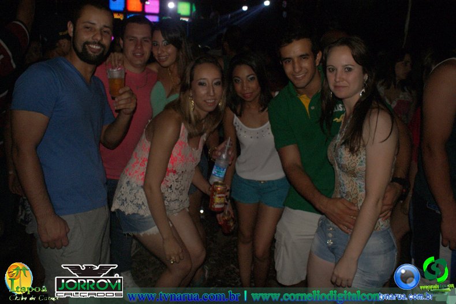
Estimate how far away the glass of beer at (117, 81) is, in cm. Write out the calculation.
Edges: (110, 68), (114, 98)
True size ≈ 12.5 cm
Size in the image = √((114 − 110)² + (98 − 68)²) = 30 px
Focal length ≈ 340 px
Depth = focal length × true size / size in the image = 340 × 12.5 / 30 = 141.7 cm
